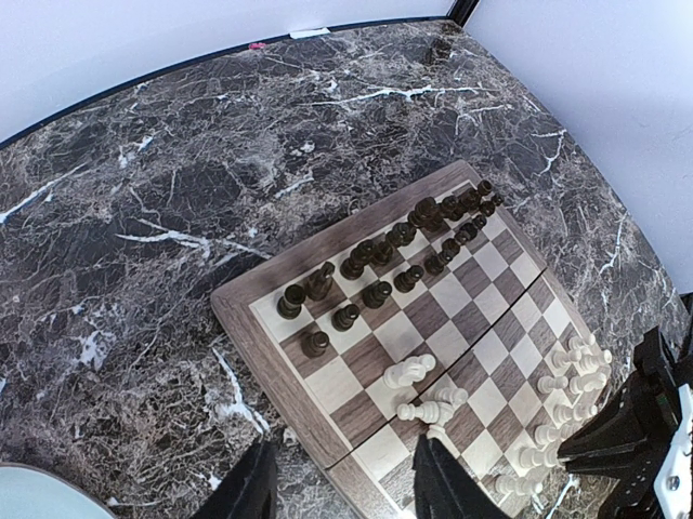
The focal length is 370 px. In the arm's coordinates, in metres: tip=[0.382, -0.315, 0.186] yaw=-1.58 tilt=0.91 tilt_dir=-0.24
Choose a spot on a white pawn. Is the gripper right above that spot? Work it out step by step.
White pawn: at (547, 384)
Where the gripper would land: (276, 440)
Error right in the image ≈ 0.223 m
Error up in the image ≈ 0.032 m
Image right, in the arm's axes = (cos(yaw), sin(yaw)) = (cos(-1.58), sin(-1.58)) = (-0.009, -1.000)
Image up, in the arm's axes = (-sin(yaw), cos(yaw)) = (1.000, -0.009)
Move = error right · image right + error up · image up = 0.223 · (-0.009, -1.000) + 0.032 · (1.000, -0.009) = (0.030, -0.223) m
New position = tip + move = (0.382, -0.315) + (0.030, -0.223) = (0.412, -0.538) m
Length of the move = √(0.030² + (-0.223)²) = 0.225 m
Lined up (within 0.02 m)? 0.225 ≥ 0.02, so no
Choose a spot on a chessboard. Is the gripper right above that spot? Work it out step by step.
Chessboard: at (494, 316)
Where the gripper would land: (276, 440)
Error right in the image ≈ 0.176 m
Error up in the image ≈ 0.096 m
Image right, in the arm's axes = (cos(yaw), sin(yaw)) = (cos(-1.58), sin(-1.58)) = (-0.009, -1.000)
Image up, in the arm's axes = (-sin(yaw), cos(yaw)) = (1.000, -0.009)
Move = error right · image right + error up · image up = 0.176 · (-0.009, -1.000) + 0.096 · (1.000, -0.009) = (0.094, -0.177) m
New position = tip + move = (0.382, -0.315) + (0.094, -0.177) = (0.476, -0.492) m
Length of the move = √(0.094² + (-0.177)²) = 0.200 m
Lined up (within 0.02 m)? 0.200 ≥ 0.02, so no
